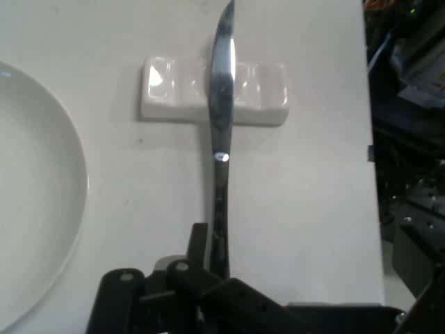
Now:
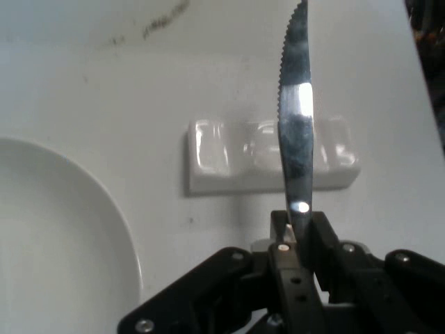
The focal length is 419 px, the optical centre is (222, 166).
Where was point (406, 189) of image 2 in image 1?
[329, 131]
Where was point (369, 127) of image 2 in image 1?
[307, 75]
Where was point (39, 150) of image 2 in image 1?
[11, 68]
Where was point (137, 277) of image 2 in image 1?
[88, 181]
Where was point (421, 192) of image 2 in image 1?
[341, 135]
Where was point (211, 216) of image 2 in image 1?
[159, 139]
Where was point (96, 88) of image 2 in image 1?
[66, 16]
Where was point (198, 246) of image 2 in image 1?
[145, 163]
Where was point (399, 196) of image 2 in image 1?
[322, 137]
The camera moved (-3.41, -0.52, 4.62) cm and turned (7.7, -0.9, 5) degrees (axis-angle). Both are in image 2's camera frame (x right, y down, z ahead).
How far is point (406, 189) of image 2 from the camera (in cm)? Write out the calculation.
In image 1: (329, 131)
Lens distortion: small
With the camera's turn undone = (329, 131) rotated by (-7.7, 0.9, -5) degrees = (335, 178)
Parallax in x = 335 - 406 = -71 px
Pixels from centre = 335 - 222 = 113 px
Depth = (focal length · move right - pixels from centre · move ahead) / parallax = (419 · (-3.41) - 113 · 4.62) / (-71) = (-1428.79 - 522.06) / (-71) = -1950.85 / (-71) = 27.5 cm
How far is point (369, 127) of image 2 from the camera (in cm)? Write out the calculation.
In image 1: (307, 75)
Lens distortion: small
With the camera's turn undone = (307, 75) rotated by (-7.7, 0.9, -5) degrees = (306, 125)
Parallax in x = 306 - 369 = -63 px
Pixels from centre = 306 - 222 = 84 px
Depth = (focal length · move right - pixels from centre · move ahead) / parallax = (419 · (-3.41) - 84 · 4.62) / (-63) = (-1428.79 - 388.08) / (-63) = -1816.87 / (-63) = 28.8 cm
